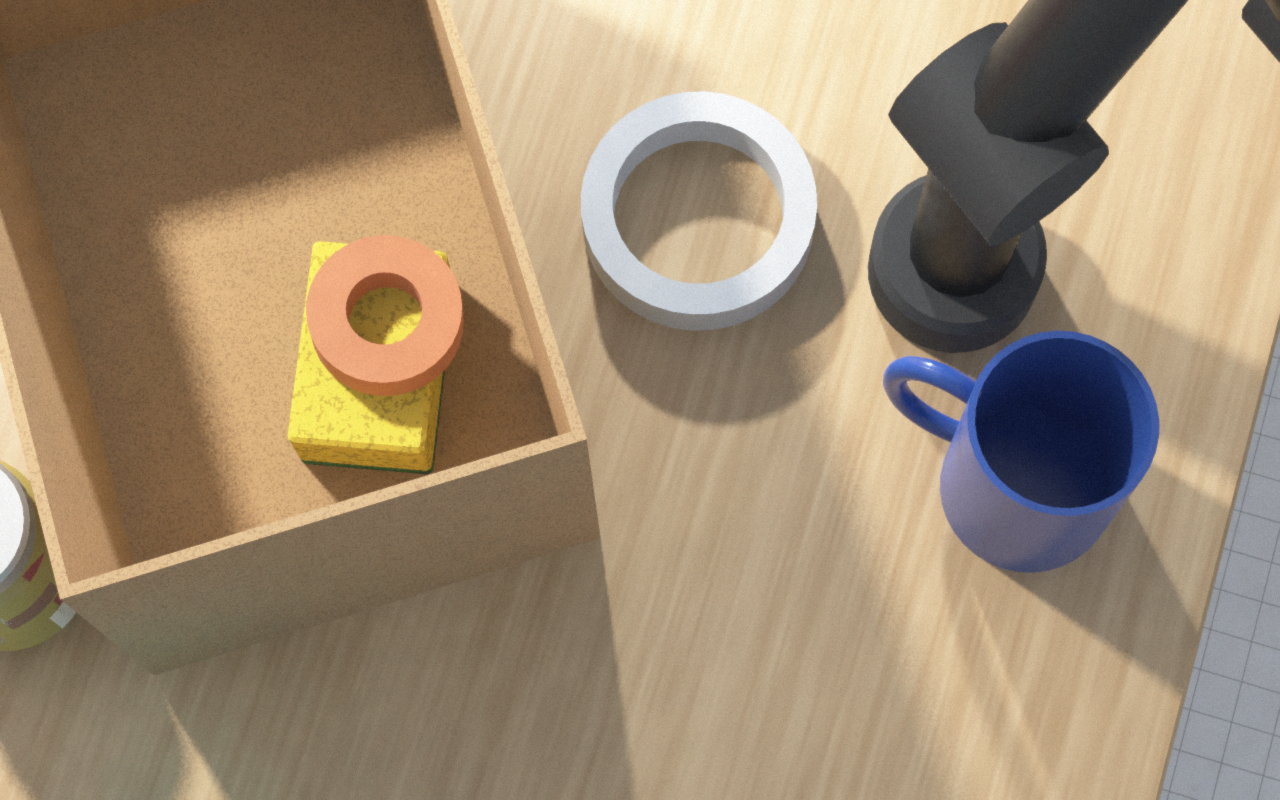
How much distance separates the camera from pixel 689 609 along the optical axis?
1.085 m

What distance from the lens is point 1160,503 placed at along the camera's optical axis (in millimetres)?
1094

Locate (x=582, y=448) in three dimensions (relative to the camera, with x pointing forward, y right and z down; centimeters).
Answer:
(94.1, -2.1, 1.8)

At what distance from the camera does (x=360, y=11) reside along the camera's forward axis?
1.159 meters

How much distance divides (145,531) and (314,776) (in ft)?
0.428

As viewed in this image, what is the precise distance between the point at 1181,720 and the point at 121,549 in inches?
42.86

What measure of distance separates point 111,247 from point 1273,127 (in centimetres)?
52.5

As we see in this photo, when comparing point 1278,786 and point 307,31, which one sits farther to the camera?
point 1278,786

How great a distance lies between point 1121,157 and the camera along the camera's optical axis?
3.731 ft

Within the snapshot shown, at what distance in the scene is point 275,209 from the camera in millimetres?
1134

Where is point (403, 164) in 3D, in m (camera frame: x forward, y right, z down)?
(1.139, -0.107, -0.106)

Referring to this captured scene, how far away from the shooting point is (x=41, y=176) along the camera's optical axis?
3.739 ft

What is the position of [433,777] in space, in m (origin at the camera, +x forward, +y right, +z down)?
(1.068, -0.087, 0.160)

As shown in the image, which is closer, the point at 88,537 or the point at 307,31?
the point at 88,537

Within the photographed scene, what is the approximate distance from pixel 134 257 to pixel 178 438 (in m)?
0.087

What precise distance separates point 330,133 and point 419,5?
74 mm

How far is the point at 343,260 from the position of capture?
1062mm

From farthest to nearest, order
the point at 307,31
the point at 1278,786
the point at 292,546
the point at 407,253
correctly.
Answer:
the point at 1278,786
the point at 307,31
the point at 407,253
the point at 292,546

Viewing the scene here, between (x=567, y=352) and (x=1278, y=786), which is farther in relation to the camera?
(x=1278, y=786)

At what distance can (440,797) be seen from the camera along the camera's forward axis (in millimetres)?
1065

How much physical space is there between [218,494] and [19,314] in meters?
0.146

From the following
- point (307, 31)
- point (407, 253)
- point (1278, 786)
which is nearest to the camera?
point (407, 253)

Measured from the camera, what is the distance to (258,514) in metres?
1.096
